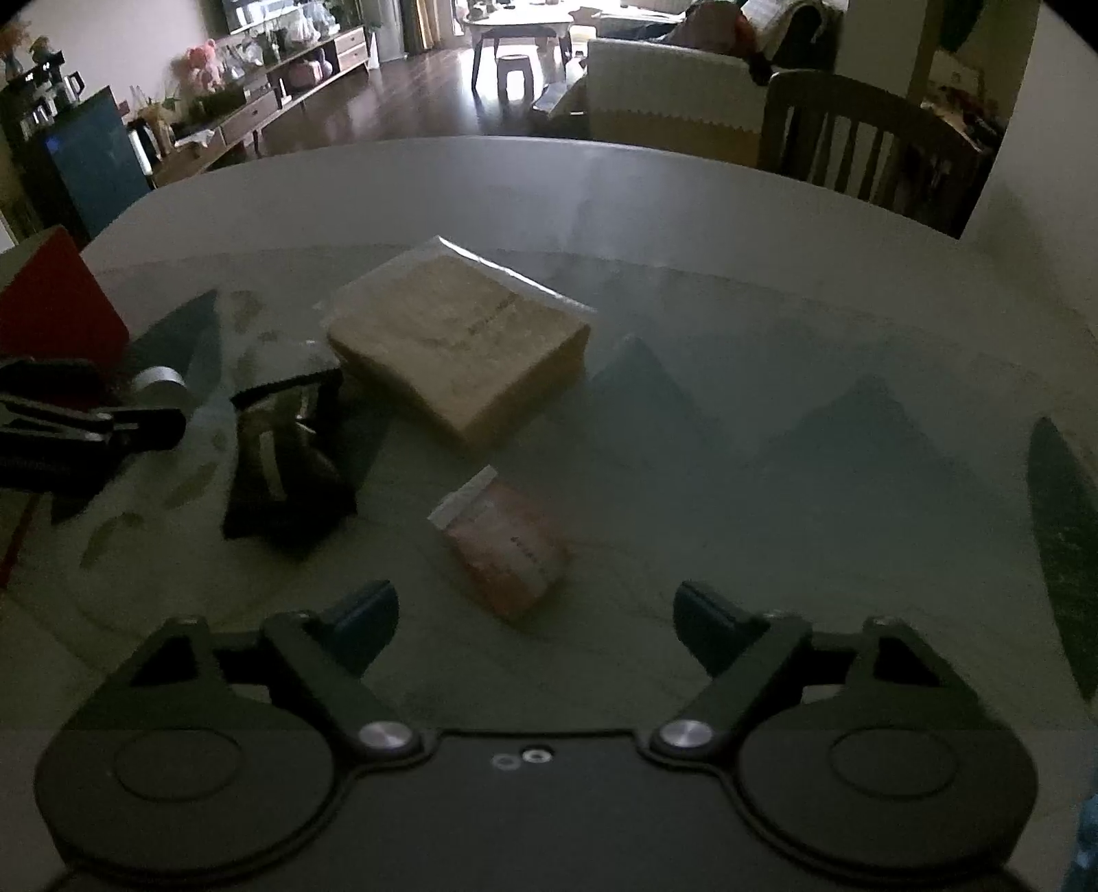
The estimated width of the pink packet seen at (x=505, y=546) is 2.9 centimetres.
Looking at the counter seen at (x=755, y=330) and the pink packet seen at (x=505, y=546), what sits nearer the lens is the pink packet.
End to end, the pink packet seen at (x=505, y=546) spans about 4.4 centimetres.
